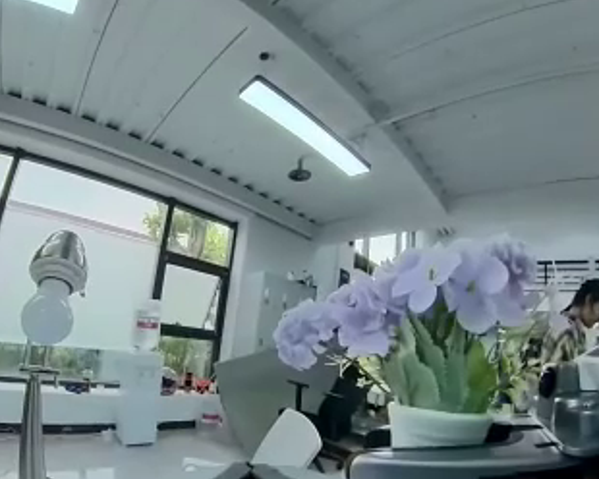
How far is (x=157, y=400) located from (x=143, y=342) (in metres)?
0.538

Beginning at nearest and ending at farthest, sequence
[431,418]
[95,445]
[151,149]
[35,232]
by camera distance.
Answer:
[431,418], [95,445], [35,232], [151,149]

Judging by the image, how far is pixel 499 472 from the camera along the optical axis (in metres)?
0.083

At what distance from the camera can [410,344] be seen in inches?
5.55

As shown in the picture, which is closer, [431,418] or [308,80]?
[431,418]

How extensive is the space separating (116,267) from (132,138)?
131.1 centimetres

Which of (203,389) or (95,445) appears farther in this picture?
(203,389)

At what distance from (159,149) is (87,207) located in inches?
36.67

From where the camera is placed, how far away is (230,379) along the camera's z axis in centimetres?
229.6

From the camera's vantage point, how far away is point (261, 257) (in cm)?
364.9

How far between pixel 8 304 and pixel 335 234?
388.9 centimetres

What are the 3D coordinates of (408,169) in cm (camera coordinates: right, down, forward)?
(95.6, -63.9, 263.8)

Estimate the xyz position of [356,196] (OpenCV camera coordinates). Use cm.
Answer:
(67.0, -52.0, 358.0)

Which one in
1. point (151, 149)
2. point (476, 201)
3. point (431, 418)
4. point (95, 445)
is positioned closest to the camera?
point (431, 418)

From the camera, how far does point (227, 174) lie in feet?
10.998

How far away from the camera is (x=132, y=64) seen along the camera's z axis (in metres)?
1.875

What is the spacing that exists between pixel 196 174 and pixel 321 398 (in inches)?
107.37

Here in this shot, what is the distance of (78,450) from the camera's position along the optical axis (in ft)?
4.668

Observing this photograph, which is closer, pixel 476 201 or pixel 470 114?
pixel 470 114

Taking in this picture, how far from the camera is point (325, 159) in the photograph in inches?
117.30

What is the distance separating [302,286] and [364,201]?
128.2 centimetres

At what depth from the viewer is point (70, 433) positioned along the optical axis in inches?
64.89

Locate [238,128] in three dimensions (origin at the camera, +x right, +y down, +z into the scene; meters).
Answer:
(-0.514, -1.008, 2.617)
